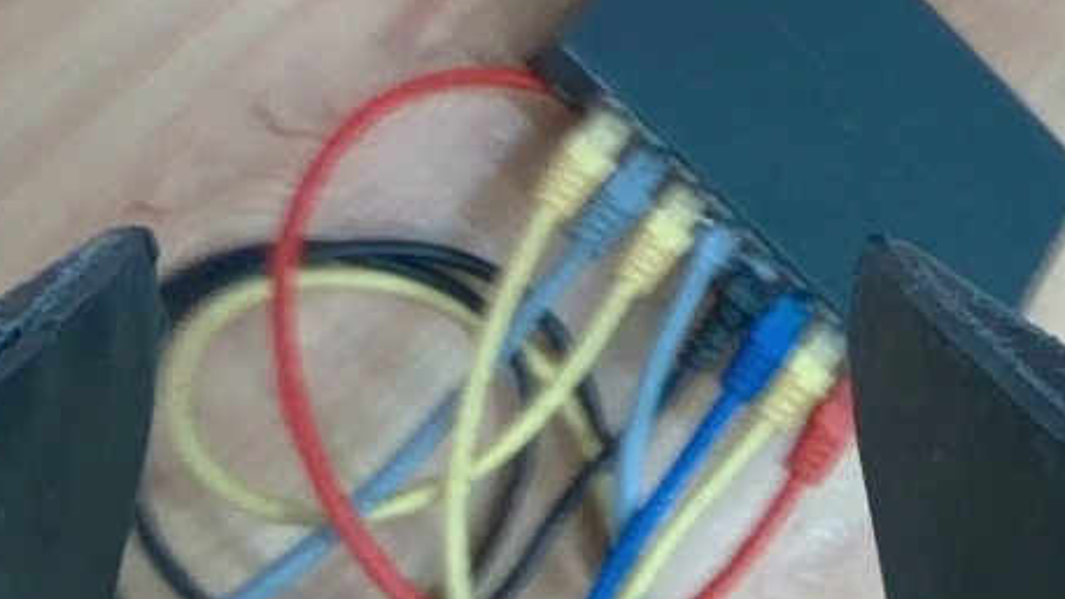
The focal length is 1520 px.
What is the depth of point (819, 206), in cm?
42.7
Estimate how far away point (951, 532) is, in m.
0.114
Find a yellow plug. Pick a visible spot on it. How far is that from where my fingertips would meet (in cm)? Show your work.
Where the fingertips would meet: pixel (502, 278), depth ≈ 14.9 cm
Yellow plug: pixel (588, 154), depth ≈ 41.0 cm
Ahead = object depth − fingertip depth = 41.0 − 14.9 = 26.1 cm
Right of the fingertips ≈ 2.2 cm
Down from the fingertips ≈ 0.0 cm
Total distance = √(ahead² + right² + down²) = √(26.1² + 2.2² + 0.0²) = 26.2 cm
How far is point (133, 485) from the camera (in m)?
0.139
